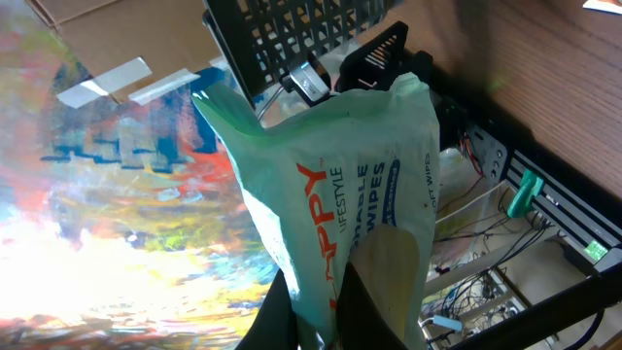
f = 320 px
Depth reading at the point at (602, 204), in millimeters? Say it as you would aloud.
two hundred ninety-three millimetres

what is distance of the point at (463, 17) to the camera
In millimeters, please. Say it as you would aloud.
three hundred seventy-two millimetres

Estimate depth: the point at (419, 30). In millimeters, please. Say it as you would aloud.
four hundred sixty-seven millimetres

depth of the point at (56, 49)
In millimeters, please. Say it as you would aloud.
six hundred eighty-four millimetres

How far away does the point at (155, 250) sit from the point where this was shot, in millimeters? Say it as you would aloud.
one thousand two hundred fifty-two millimetres

